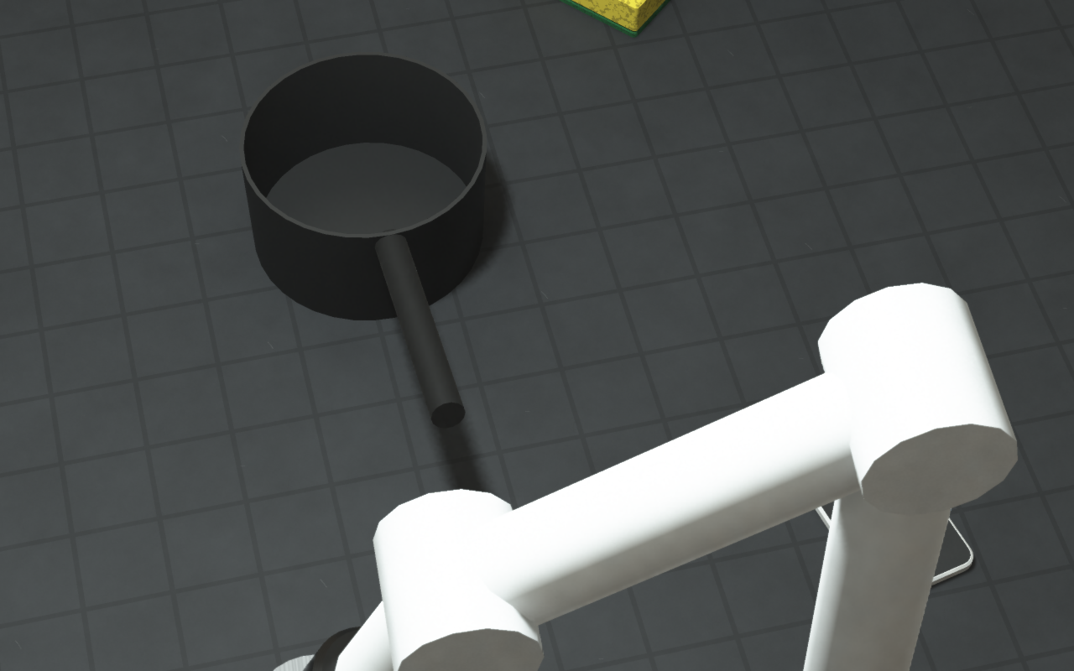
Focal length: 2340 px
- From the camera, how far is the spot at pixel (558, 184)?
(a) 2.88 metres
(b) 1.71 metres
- (b)
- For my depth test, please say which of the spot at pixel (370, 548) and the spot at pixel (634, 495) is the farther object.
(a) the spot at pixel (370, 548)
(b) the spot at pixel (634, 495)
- (a)
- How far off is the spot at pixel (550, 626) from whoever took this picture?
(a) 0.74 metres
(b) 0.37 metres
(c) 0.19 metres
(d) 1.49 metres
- (d)
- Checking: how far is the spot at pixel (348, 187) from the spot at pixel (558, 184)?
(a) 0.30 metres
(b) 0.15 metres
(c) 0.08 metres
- (b)
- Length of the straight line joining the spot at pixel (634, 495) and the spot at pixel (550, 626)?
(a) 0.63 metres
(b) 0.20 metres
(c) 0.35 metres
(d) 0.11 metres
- (a)
